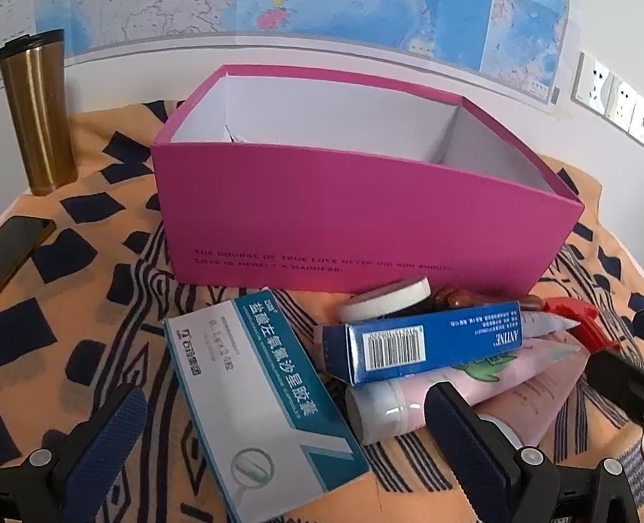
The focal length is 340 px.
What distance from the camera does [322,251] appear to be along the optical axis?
8.23 inches

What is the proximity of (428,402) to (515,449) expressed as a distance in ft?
0.132

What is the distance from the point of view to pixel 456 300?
21.5cm

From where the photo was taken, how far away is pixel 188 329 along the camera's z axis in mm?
166

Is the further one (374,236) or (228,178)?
(374,236)

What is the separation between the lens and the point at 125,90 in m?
0.365

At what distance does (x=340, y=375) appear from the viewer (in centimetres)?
14.6

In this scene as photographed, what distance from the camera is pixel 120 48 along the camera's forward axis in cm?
32.4

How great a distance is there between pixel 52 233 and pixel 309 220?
245 millimetres

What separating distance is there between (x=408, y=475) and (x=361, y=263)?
131 mm

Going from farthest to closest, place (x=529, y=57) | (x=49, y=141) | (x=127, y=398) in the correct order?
(x=529, y=57) > (x=49, y=141) > (x=127, y=398)

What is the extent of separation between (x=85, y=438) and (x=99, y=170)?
0.384 meters

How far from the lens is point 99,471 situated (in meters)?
0.062

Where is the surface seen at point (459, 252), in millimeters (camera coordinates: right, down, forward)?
(93, -7, 216)

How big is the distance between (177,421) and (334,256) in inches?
5.28

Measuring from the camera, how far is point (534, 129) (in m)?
0.418

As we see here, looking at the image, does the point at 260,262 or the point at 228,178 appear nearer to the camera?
the point at 228,178

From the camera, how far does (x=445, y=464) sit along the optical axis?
150 millimetres

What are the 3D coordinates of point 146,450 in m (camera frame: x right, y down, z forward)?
(-0.085, 0.093, 0.131)

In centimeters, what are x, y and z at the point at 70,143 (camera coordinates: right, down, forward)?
(-29.7, -15.2, 30.7)

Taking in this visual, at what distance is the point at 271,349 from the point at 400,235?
10.2 centimetres

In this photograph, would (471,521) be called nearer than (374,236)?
Yes

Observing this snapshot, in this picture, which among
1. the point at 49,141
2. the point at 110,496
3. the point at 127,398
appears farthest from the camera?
the point at 49,141
